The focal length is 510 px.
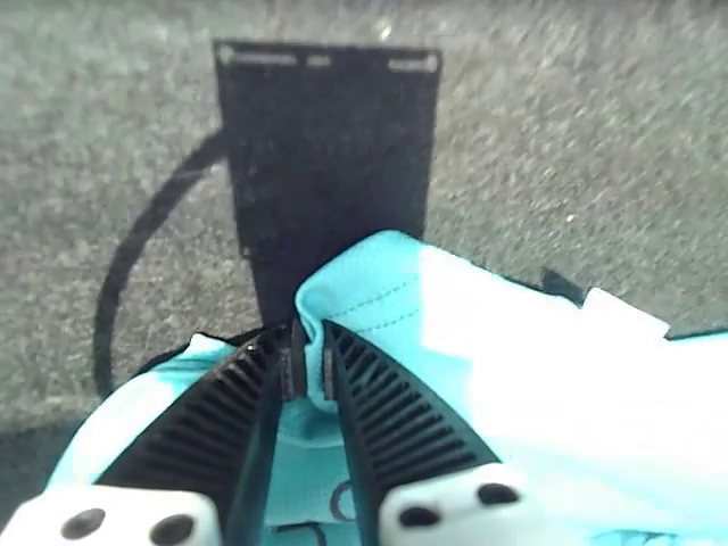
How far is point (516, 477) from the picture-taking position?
3.18 inches

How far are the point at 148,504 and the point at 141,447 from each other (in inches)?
0.63

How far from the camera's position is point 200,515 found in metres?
0.073

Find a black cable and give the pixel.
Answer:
(122, 259)

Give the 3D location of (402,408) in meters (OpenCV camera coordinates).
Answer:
(0.008, 0.027, 0.100)

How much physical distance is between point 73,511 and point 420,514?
50mm

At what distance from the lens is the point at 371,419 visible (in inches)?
3.88

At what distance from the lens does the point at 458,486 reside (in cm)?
7.9

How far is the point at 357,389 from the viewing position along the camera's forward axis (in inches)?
4.20

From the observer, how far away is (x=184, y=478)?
8.3cm

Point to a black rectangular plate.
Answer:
(331, 171)

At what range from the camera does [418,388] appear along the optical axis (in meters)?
0.105

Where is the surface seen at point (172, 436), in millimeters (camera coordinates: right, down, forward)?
(-34, 29, 91)

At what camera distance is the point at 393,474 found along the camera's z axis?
86 millimetres
